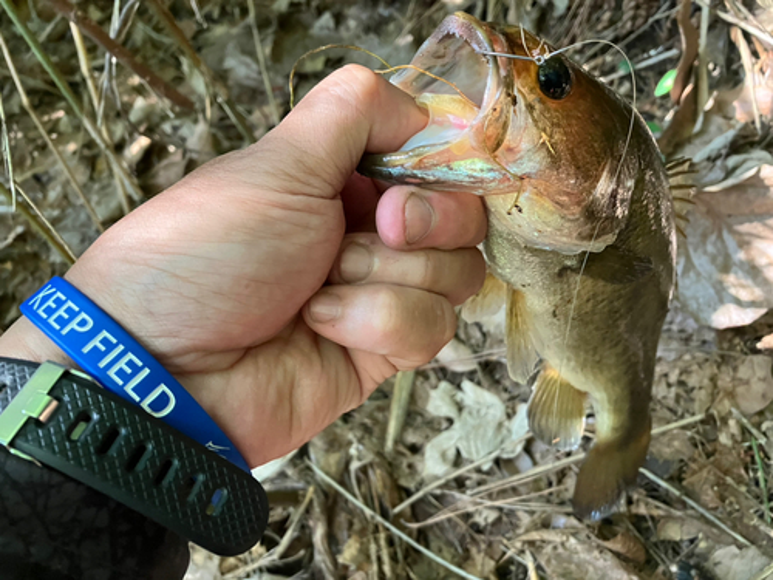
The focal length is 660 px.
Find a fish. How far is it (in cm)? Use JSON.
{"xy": [552, 231], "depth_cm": 18.7}
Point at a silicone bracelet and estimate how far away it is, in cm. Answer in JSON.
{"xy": [122, 364], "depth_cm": 16.2}
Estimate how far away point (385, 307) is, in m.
0.188
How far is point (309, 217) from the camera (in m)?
0.180
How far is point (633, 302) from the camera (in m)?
0.224
